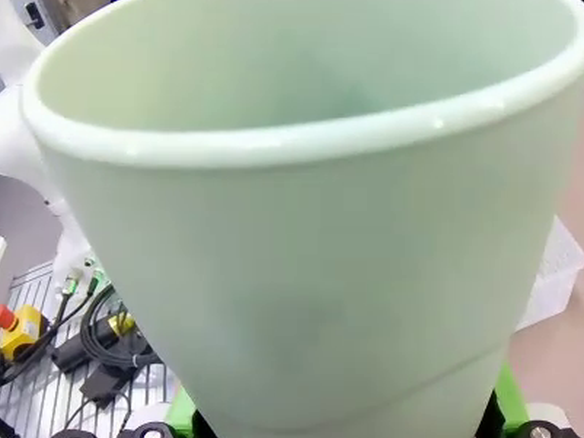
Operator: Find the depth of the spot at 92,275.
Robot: It's about 34.3 inches away.
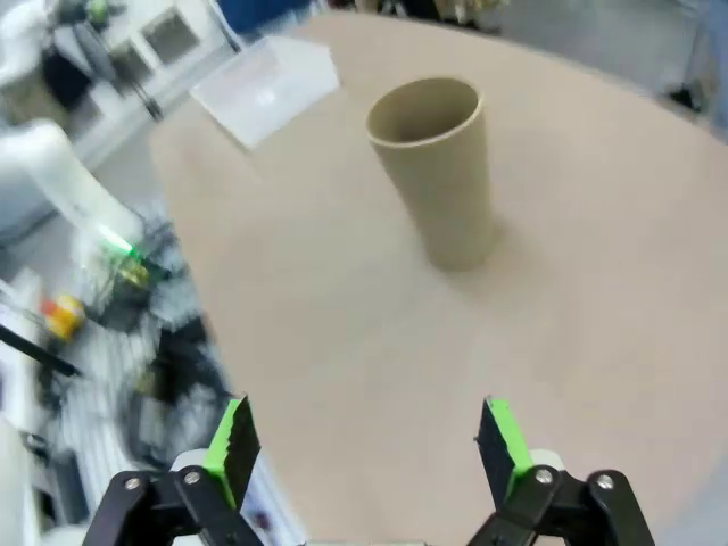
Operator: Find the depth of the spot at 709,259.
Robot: It's about 11.3 inches away.
